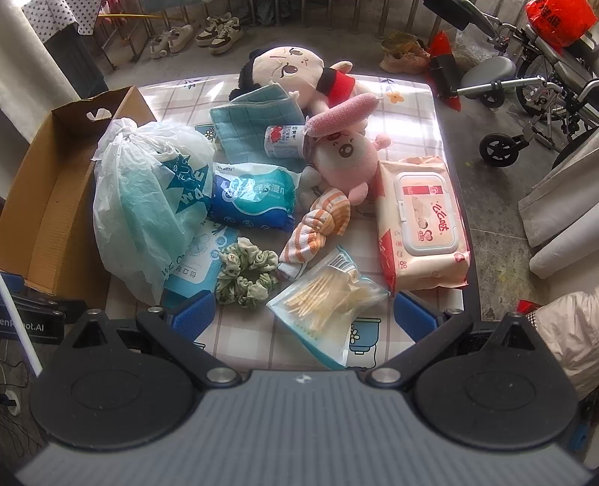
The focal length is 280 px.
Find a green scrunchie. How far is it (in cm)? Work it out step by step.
Location: (245, 273)
Endpoints: (220, 270), (276, 275)
Apparent span = sqrt((276 - 220)**2 + (275 - 270)**2) = 56 px
Real span ~ 7.0 cm
Depth = focal length * real span / apparent span = 280 * 7.0 / 56 = 35.0 cm
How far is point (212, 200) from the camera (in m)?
0.37
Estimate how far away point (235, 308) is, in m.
0.34
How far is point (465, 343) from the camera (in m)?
0.09
